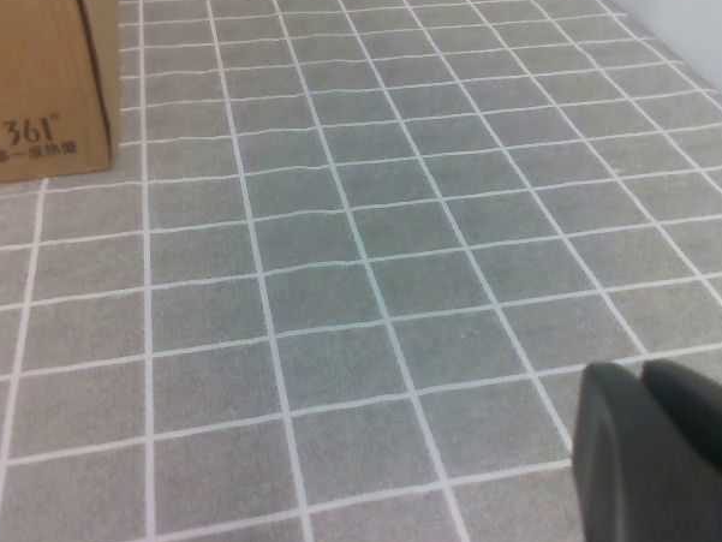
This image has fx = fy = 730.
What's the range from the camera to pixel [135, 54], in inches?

Roughly 22.4 inches.

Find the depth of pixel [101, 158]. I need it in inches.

Roughly 17.3 inches.

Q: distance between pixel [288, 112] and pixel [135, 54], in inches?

Roughly 6.1 inches.

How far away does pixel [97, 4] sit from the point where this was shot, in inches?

Roughly 17.7 inches.

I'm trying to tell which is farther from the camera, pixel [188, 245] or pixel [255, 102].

Pixel [255, 102].

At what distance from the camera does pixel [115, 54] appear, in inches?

Roughly 20.6 inches.

